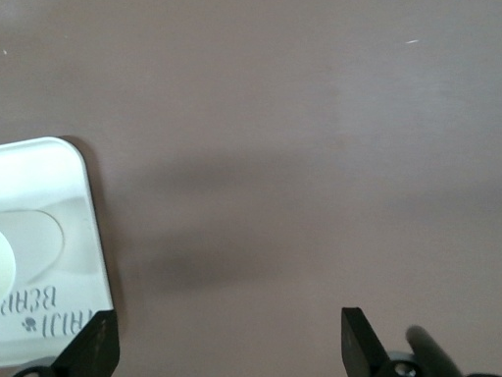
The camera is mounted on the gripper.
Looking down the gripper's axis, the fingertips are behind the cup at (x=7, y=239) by 13.2 cm.
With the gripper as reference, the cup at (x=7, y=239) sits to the left.
